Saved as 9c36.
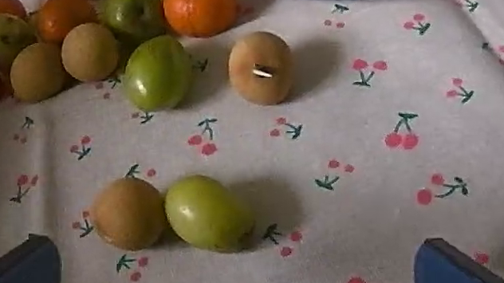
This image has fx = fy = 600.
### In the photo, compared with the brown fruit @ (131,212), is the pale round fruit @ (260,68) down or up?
up

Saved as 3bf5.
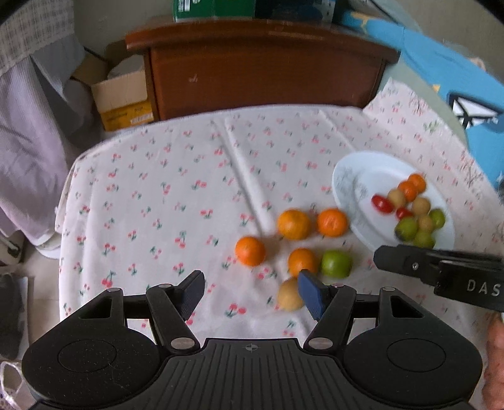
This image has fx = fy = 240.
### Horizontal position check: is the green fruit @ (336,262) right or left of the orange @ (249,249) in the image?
right

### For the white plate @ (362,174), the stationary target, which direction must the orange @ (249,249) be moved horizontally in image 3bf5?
right

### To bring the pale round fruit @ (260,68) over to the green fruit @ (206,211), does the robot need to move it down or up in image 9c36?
down

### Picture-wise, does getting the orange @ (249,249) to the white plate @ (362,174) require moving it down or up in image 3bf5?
up

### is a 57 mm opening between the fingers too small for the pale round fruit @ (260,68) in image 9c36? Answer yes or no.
no

